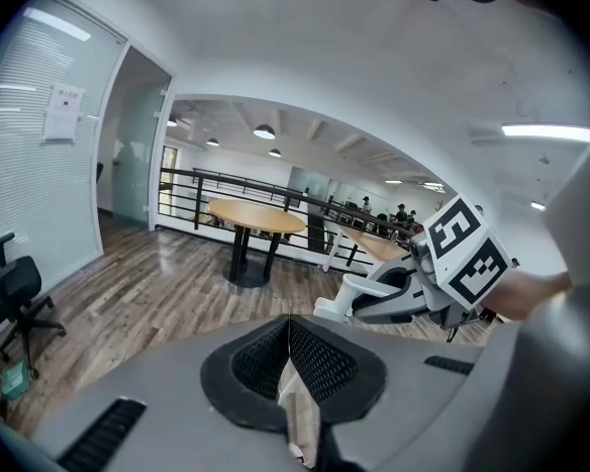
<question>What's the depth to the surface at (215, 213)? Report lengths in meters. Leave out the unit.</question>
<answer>1.10</answer>
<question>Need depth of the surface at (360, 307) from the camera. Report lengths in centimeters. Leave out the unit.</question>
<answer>19</answer>
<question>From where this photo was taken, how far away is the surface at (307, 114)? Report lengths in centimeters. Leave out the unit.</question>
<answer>180</answer>
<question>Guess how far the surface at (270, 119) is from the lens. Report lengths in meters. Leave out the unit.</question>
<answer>4.71</answer>
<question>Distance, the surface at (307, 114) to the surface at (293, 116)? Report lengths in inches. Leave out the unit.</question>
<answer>145</answer>
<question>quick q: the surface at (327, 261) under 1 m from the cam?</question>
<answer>no</answer>
